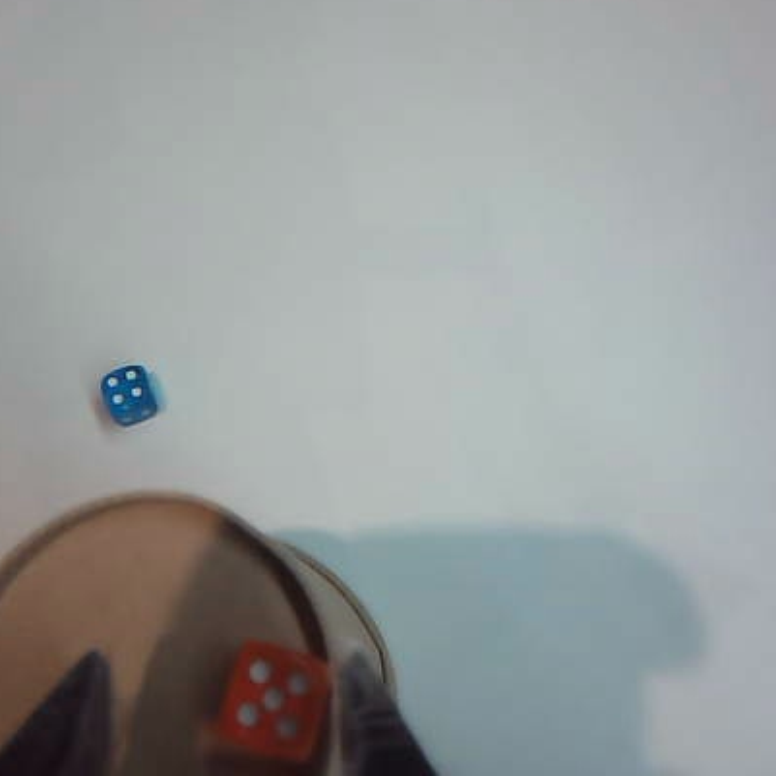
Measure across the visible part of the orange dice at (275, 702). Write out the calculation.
Physical size ≈ 1.3 cm
Opposite edges: (226, 688), (323, 716)
Size in the image = √((323 − 226)² + (716 − 688)²) = 101 px
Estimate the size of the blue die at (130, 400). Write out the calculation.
Physical size ≈ 1.4 cm
Opposite edges: (119, 367), (137, 421)
Size in the image = √((137 − 119)² + (421 − 367)²) = 57 px
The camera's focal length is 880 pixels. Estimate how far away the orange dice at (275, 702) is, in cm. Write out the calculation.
Depth = focal length × physical size ÷ size in the image = 880 × 1.3 ÷ 101 = 11.3 cm
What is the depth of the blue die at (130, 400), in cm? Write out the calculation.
Depth = focal length × physical size ÷ size in the image = 880 × 1.4 ÷ 57 = 21.6 cm
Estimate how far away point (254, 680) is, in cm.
11.4
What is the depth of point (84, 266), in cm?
24.8
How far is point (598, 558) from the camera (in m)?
0.208
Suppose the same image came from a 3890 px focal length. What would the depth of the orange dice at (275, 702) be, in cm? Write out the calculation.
Depth = focal length × physical size ÷ size in the image = 3890 × 1.3 ÷ 101 = 50.1 cm
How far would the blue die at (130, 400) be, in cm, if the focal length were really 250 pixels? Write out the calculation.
Depth = focal length × physical size ÷ size in the image = 250 × 1.4 ÷ 57 = 6.1 cm
